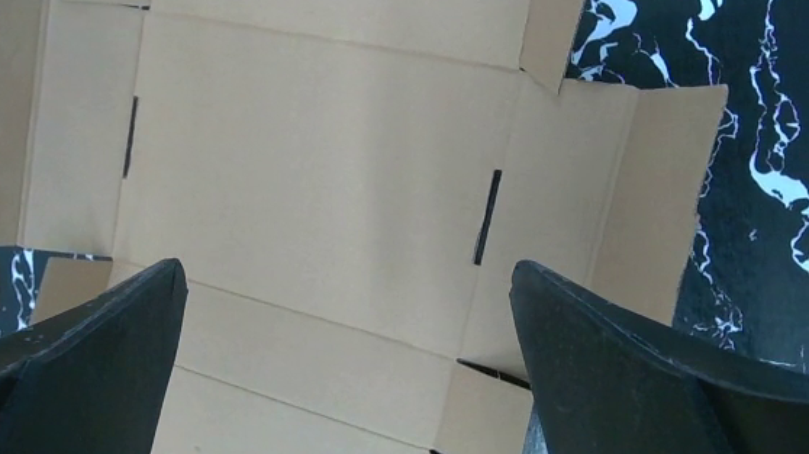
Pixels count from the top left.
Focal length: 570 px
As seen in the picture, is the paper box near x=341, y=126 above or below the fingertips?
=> In the picture, the paper box near x=341, y=126 is above the fingertips.
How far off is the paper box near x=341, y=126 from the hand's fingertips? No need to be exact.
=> Estimated at 0.23 meters.
